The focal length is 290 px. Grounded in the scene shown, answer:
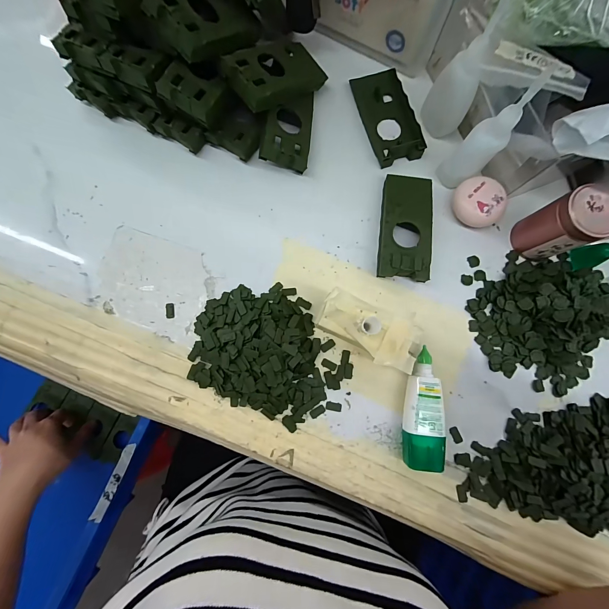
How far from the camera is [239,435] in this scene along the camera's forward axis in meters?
0.255

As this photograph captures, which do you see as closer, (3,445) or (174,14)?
(174,14)

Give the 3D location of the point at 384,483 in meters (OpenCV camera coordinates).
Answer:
(0.070, 0.156, 0.250)

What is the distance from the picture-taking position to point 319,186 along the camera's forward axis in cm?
29.1

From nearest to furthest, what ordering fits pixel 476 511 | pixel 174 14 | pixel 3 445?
pixel 174 14 → pixel 476 511 → pixel 3 445

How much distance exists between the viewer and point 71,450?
39.5 centimetres

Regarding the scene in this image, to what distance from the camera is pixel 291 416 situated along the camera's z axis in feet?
0.841

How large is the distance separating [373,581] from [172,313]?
264 mm

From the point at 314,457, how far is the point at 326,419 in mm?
34

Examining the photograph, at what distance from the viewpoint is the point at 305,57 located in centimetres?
28.4

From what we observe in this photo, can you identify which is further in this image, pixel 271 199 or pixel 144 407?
pixel 271 199

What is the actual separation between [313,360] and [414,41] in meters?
0.332

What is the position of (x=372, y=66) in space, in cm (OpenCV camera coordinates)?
(7.5, -26.1, 31.3)

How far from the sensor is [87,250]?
0.926ft

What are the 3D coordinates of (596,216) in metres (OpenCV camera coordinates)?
(0.228, -0.069, 0.223)

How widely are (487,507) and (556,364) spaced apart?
0.141 meters

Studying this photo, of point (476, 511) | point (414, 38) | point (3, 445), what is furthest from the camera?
point (3, 445)

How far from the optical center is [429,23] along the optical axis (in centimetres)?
27.2

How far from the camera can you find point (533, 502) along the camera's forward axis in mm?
243

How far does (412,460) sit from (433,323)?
0.400 feet

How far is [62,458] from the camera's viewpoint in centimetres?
36.9

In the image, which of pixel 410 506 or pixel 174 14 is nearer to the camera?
pixel 174 14

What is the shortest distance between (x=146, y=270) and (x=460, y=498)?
0.355 metres
